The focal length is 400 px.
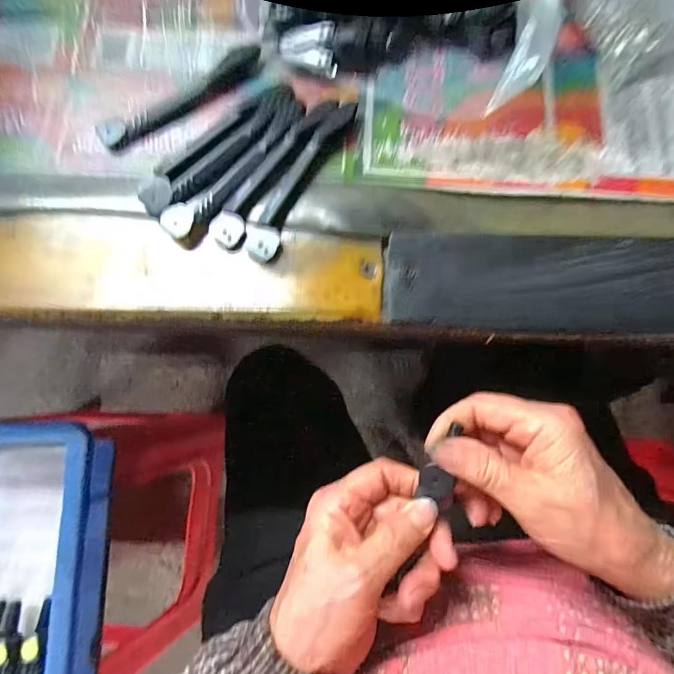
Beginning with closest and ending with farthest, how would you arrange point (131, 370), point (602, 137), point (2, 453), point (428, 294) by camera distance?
point (428, 294) → point (602, 137) → point (2, 453) → point (131, 370)

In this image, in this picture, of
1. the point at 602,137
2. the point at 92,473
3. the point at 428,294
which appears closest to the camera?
the point at 428,294

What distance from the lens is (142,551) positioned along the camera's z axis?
0.77 metres

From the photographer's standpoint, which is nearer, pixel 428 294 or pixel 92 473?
pixel 428 294

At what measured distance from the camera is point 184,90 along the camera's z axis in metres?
0.24

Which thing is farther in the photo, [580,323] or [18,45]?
[18,45]

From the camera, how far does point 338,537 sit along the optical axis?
0.724ft

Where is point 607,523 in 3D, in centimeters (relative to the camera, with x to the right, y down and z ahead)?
(12.8, 8.8, 18.8)

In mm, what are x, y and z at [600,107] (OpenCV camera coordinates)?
(154, -134, 232)

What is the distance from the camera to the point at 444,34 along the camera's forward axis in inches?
9.43

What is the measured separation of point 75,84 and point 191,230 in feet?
0.43

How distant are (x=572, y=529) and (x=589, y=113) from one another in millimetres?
229

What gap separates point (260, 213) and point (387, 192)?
0.230ft

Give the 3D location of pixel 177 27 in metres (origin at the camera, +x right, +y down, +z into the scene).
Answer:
(-0.101, -0.196, 0.252)

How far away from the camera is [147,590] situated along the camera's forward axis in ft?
2.53

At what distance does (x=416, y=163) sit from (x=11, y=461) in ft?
1.31

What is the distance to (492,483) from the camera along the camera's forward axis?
0.673 feet

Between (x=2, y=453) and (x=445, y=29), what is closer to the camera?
(x=445, y=29)

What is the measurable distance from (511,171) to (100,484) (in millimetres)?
361

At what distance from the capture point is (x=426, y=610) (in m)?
0.25

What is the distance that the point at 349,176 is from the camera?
8.71 inches

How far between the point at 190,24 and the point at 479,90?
7.29 inches

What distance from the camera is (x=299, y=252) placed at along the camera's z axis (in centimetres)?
21.1
